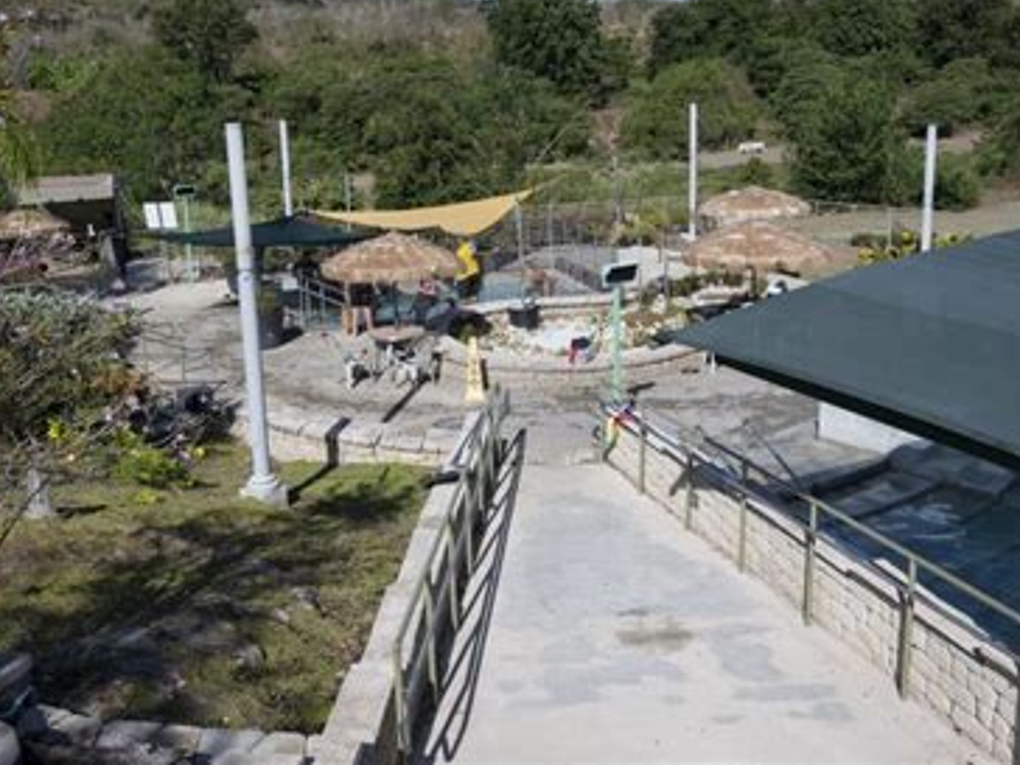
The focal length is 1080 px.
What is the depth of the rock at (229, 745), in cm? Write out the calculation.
Opposite edges: (198, 740), (260, 740)
True size ≈ 28.7 cm
Apparent size = 260 − 198 = 62 px
Distance from the camera = focal length × true size / apparent size = 1080 × 28.7 / 62 = 499.9 cm
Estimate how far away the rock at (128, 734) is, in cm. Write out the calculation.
Opposite edges: (98, 738), (158, 740)
True size ≈ 27.7 cm
Apparent size = √((158 − 98)² + (740 − 738)²) = 60 px
Distance from the camera = focal length × true size / apparent size = 1080 × 27.7 / 60 = 498.6 cm
